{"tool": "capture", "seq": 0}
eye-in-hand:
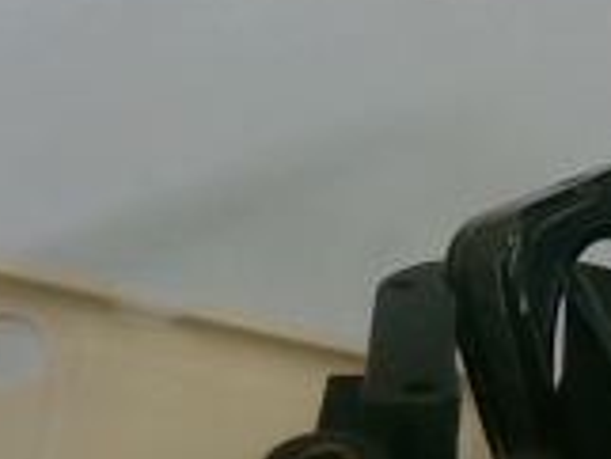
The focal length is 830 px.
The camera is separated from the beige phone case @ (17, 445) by 20.8cm.
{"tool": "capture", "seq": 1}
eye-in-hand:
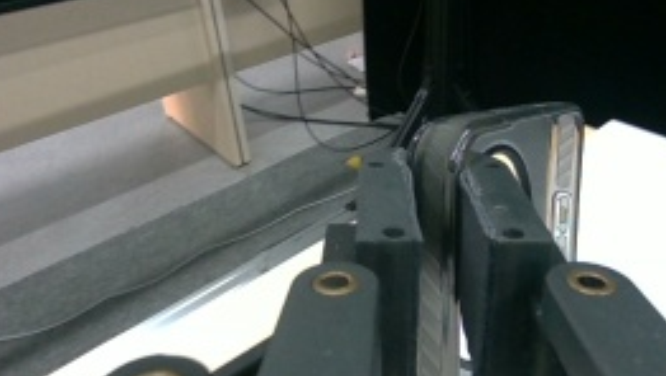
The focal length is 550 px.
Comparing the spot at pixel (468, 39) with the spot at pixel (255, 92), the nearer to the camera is the spot at pixel (468, 39).
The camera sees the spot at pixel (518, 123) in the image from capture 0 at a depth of 27.9cm.
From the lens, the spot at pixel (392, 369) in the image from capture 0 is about 8.3cm away.
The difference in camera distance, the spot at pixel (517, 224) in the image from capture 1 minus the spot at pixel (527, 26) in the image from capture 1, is -124.2cm.
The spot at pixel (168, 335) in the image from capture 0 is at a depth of 22.6cm.
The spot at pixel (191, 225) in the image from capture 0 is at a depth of 24.3cm.
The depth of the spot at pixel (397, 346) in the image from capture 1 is 8.4cm.
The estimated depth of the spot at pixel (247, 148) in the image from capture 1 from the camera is 192.3cm.
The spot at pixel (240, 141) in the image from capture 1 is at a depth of 187.9cm.
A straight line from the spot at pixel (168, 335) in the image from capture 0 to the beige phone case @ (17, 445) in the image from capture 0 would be 4.4cm long.
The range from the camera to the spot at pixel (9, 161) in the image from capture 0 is 24.3cm.
